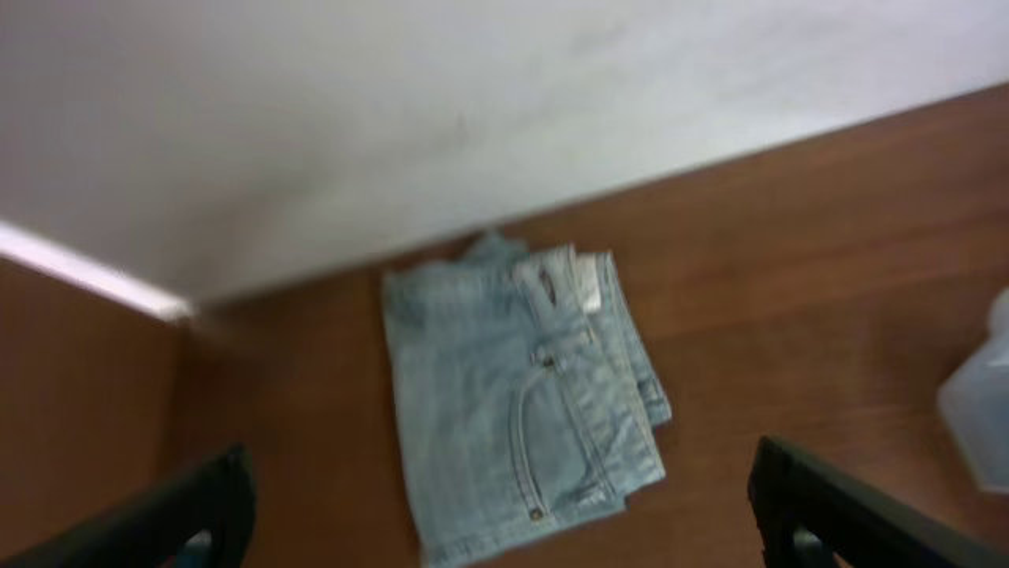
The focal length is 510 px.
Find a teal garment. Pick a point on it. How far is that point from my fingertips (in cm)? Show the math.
Where the fingertips would meet: pixel (500, 466), depth ≈ 9.5 cm
Teal garment: pixel (530, 396), depth ≈ 40.6 cm
Ahead = object depth - fingertip depth = 40.6 - 9.5 = 31.1 cm
Right of the fingertips ≈ 2.0 cm
Down from the fingertips ≈ 5.4 cm
Total distance = sqrt(ahead^2 + right^2 + down^2) = sqrt(31.1^2 + 2.0^2 + 5.4^2) = 31.6 cm
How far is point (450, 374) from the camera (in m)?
0.43
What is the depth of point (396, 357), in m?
0.44
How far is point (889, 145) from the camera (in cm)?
42.2
